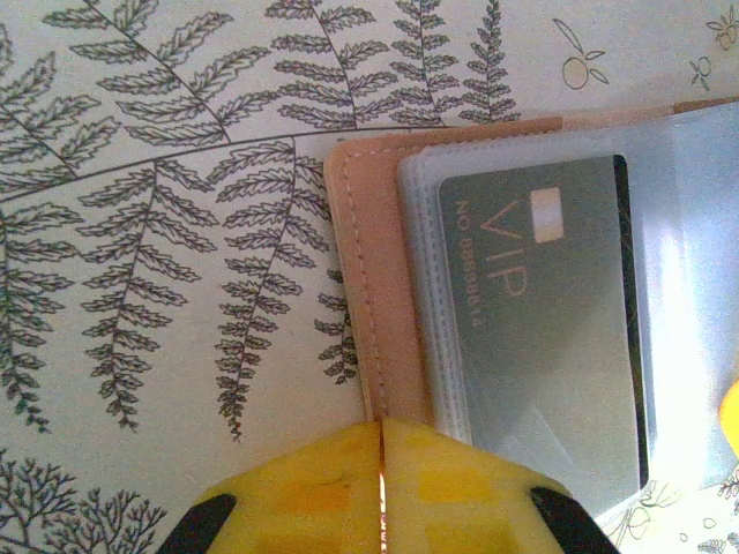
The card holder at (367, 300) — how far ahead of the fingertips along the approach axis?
0.8 cm

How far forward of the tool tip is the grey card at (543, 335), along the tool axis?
1.2 cm

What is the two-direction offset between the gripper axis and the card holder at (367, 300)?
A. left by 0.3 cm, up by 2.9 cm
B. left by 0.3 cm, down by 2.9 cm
A

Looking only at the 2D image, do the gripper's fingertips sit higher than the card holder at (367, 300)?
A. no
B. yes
A

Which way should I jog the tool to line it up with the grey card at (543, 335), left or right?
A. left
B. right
B

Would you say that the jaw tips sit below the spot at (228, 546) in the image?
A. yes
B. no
B

